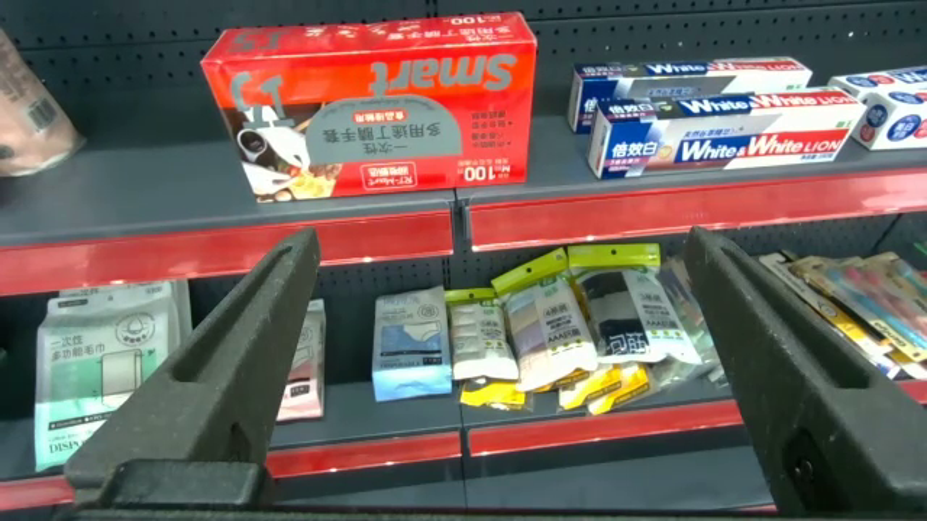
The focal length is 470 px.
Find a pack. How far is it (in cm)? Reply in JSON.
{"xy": [378, 107], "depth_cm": 36.6}
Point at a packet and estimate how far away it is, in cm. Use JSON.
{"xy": [484, 359], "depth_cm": 77.0}
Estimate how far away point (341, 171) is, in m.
0.401
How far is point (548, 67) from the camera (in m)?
0.627
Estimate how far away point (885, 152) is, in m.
0.459
